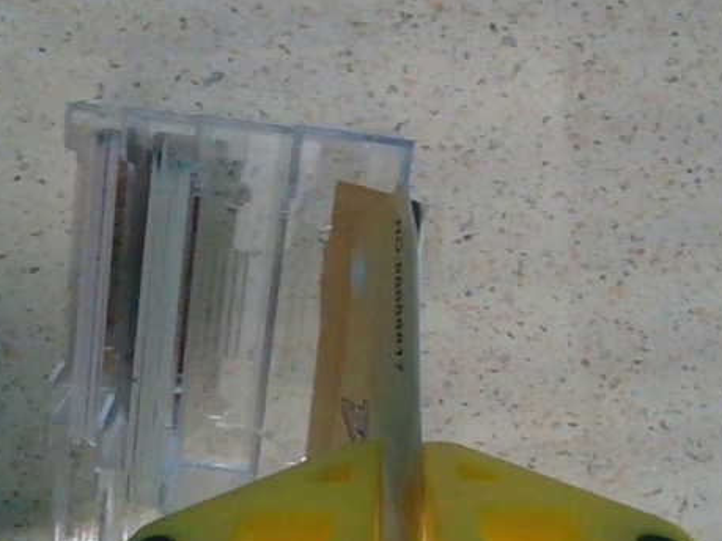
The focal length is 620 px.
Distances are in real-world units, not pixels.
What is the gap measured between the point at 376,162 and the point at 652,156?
9.9cm

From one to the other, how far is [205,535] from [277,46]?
0.574 feet

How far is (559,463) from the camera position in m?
0.234

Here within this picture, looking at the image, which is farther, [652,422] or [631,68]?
[652,422]

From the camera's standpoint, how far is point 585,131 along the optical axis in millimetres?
212

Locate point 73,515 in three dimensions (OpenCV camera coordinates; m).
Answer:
(-0.107, 0.091, 0.239)

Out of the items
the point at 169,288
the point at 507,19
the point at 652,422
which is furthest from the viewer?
the point at 652,422

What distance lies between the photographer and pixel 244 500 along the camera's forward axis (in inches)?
2.91

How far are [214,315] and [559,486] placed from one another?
16.9 cm

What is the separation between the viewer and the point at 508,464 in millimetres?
81

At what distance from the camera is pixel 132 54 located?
0.208 metres

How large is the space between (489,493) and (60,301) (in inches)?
7.65

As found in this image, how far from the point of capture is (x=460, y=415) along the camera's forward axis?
0.231 m

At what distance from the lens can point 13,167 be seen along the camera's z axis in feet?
0.706

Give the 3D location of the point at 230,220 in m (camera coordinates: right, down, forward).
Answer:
(-0.045, -0.018, 0.218)

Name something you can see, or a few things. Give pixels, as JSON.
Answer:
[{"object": "clear stand", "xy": [187, 283]}]

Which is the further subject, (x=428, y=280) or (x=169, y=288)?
(x=428, y=280)

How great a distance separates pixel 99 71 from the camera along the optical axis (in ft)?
0.685
